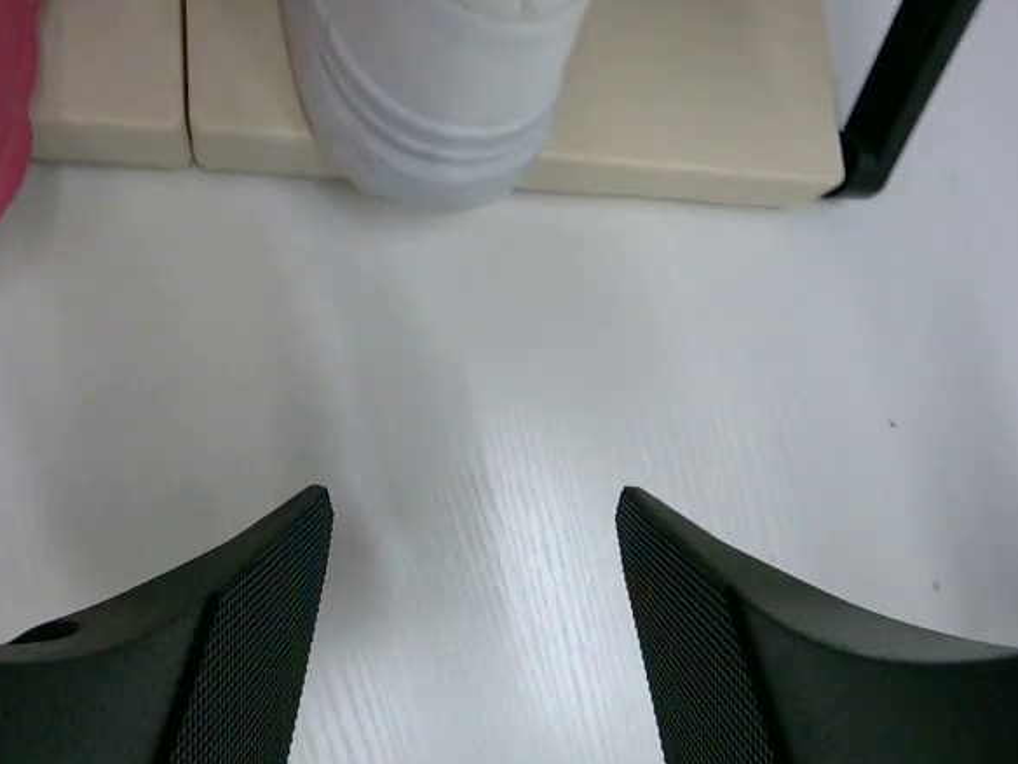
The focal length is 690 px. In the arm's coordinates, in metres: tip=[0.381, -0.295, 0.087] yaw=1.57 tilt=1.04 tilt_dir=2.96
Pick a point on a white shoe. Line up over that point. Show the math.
White shoe: at (429, 96)
Going straight down, the gripper lands at: (407, 509)
Error right in the image ≈ -0.008 m, after correcting for the viewing angle (in raw pixels, the point is right of the landing spot)
Error up in the image ≈ 0.101 m
Image right, in the arm's axes = (cos(yaw), sin(yaw)) = (cos(1.57), sin(1.57)) = (0.001, 1.000)
Image up, in the arm's axes = (-sin(yaw), cos(yaw)) = (-1.000, 0.001)
Move = error right * image right + error up * image up = -0.008 * (0.001, 1.000) + 0.101 * (-1.000, 0.001) = (-0.101, -0.008) m
Target = tip + move = (0.381, -0.295) + (-0.101, -0.008) = (0.280, -0.303) m
Length of the move = sqrt((-0.101)^2 + (-0.008)^2) = 0.101 m
Lined up before moving (within 0.02 m)? 0.101 >= 0.02, so no
